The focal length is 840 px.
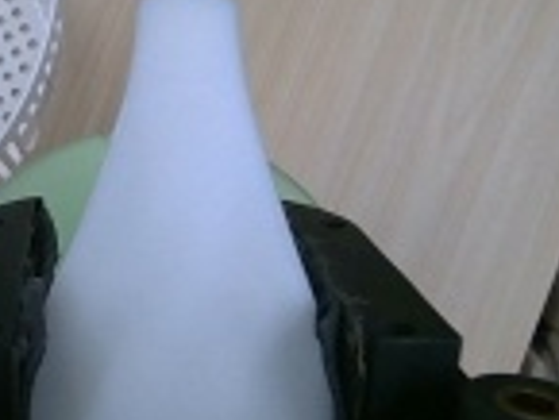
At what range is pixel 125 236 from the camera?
0.093m

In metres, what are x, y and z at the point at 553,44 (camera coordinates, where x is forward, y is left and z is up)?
(0.415, -0.118, 0.074)

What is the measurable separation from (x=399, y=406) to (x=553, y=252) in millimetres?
340

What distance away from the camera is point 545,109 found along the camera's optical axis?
0.411m

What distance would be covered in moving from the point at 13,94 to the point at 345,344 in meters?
0.319

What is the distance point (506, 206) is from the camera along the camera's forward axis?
40.4 centimetres

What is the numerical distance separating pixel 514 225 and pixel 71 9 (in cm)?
22.2

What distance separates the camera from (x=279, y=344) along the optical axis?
9.1cm

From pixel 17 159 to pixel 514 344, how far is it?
231 mm

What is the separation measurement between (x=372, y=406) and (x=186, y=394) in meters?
0.018

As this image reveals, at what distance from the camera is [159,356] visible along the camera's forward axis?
0.087 meters

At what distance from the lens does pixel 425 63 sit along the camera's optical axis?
1.325ft

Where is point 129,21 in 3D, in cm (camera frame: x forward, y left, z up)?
(38.3, 6.9, 8.7)

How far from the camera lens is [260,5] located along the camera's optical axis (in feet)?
1.292

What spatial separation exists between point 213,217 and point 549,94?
34.4 cm

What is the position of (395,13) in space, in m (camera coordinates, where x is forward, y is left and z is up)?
(0.403, -0.049, 0.089)

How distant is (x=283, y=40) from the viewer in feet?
1.292

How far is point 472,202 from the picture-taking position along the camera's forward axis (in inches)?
15.79
